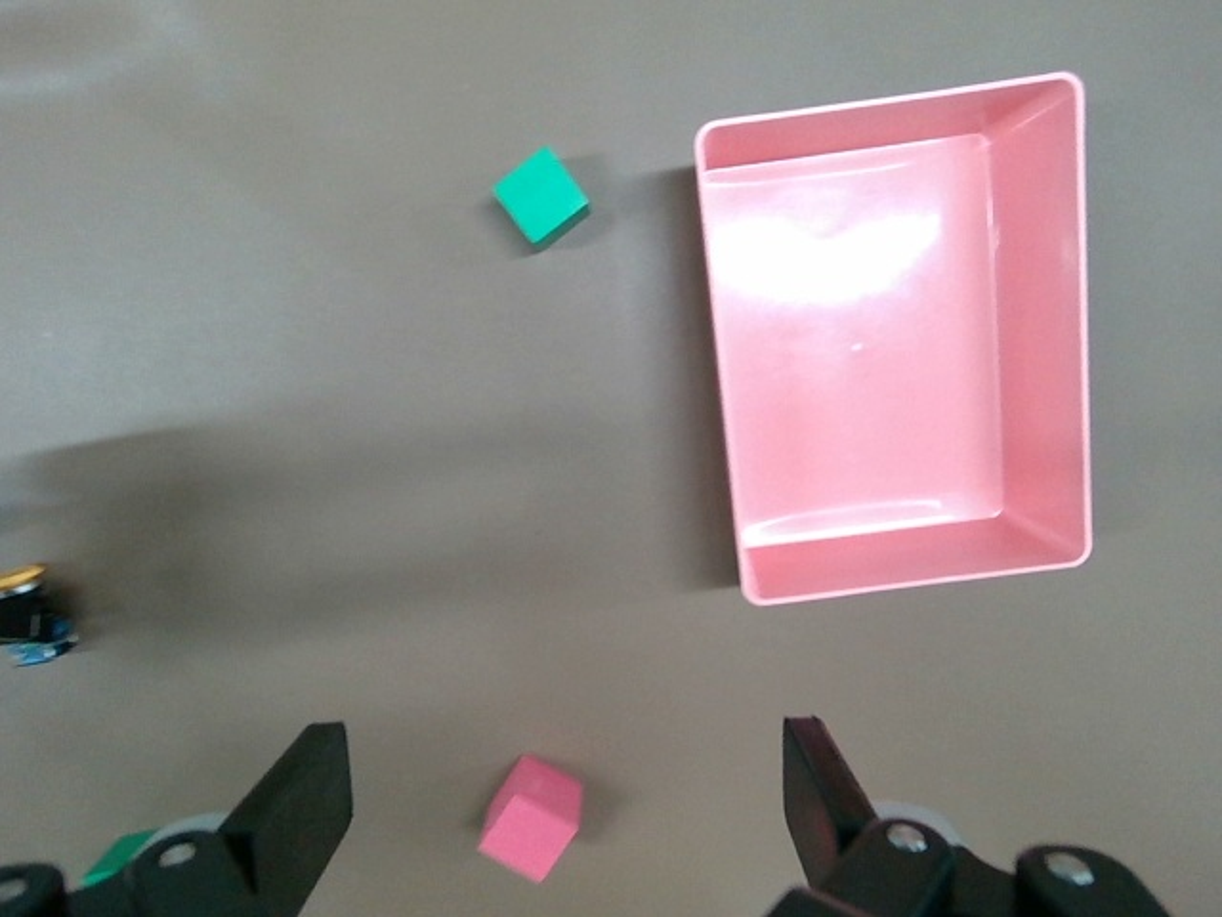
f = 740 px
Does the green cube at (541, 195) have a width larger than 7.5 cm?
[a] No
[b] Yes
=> a
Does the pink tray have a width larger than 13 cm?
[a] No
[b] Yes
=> b
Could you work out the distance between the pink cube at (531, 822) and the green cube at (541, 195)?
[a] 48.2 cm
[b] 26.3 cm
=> a
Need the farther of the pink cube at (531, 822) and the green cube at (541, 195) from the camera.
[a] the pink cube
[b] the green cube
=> a
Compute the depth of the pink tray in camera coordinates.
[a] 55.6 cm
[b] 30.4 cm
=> a
